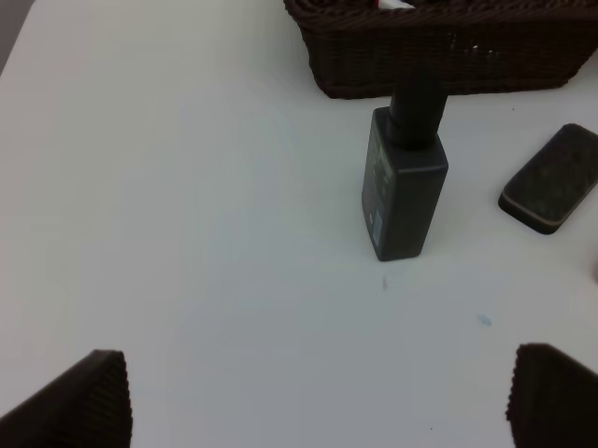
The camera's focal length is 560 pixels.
The dark green pump bottle seen at (404, 201) is how far from the camera? I need it in centimeters. A rough figure will do. Number only.
36
If I'm looking through this camera, how far away is pixel (509, 323)? I need it in centimeters. A rough figure will do. Number only.
39
Taking 20 centimeters as the threshold, is pixel (358, 324) beyond it from the camera? Write 1 for yes and 0 for no.
1
